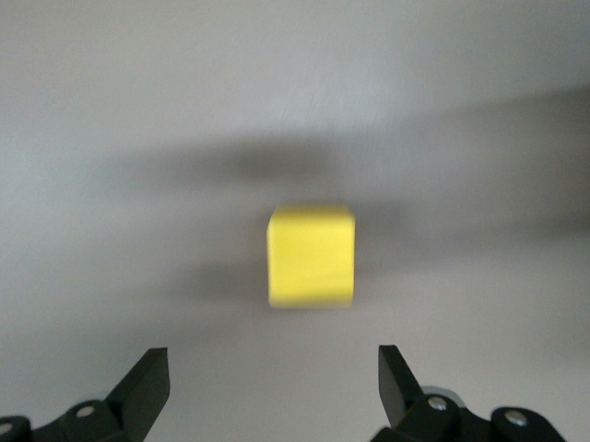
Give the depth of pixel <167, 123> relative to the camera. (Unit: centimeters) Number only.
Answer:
23.6
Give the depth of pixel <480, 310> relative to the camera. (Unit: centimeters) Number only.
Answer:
25.7
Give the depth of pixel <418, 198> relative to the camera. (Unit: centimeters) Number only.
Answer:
24.2
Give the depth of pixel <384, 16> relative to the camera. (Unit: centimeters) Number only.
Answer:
22.0
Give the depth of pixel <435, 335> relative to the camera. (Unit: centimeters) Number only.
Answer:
26.1
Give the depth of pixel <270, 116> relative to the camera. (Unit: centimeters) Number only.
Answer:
23.4
